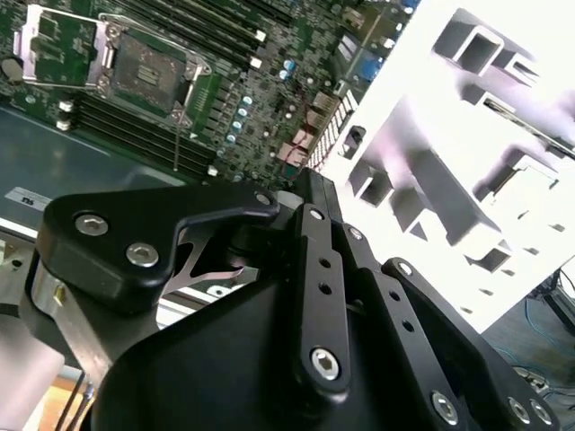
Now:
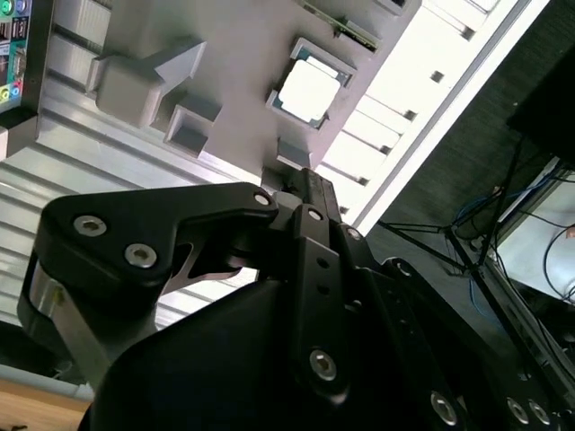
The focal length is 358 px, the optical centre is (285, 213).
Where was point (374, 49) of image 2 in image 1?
out of view
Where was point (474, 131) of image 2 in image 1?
hidden
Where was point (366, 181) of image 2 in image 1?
[537, 252]
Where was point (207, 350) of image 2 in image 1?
on the gripper
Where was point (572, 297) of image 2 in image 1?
out of view
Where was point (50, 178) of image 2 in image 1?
hidden
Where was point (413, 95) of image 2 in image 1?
out of view
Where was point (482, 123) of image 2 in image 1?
hidden
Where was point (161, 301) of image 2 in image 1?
hidden
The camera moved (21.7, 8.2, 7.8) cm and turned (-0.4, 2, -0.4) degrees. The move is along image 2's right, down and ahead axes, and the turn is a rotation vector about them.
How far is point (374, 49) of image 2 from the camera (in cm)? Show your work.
Same point in image 1: out of view, so can't triangulate
Depth ~ 27.9 cm
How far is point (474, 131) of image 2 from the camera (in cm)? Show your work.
Same point in image 1: hidden, so can't triangulate
Depth ~ 119.8 cm
